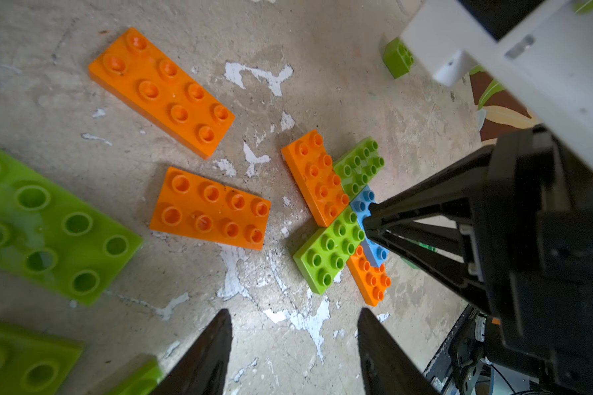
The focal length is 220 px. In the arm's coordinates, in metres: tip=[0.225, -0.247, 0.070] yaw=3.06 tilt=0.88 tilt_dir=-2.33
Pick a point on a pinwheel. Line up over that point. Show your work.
Pinwheel: pixel (339, 213)
Going straight down, the gripper lands at: (240, 294)
Gap right in the image ≈ 0.071 m
Gap up in the image ≈ 0.050 m
Image right, in the arm's axes = (cos(yaw), sin(yaw)) = (cos(3.06), sin(3.06)) = (-0.997, 0.082)
Image up, in the arm's axes = (-sin(yaw), cos(yaw)) = (-0.082, -0.997)
Move = gap right · image right + gap up · image up = 0.071 · (-0.997, 0.082) + 0.050 · (-0.082, -0.997) = (-0.075, -0.044) m
Goal = tip + move = (0.225, -0.247) + (-0.075, -0.044) = (0.150, -0.291) m
Length of the move = √((-0.075)² + (-0.044)²) = 0.087 m
Lined up to begin with (within 0.02 m)? 0.087 ≥ 0.02, so no
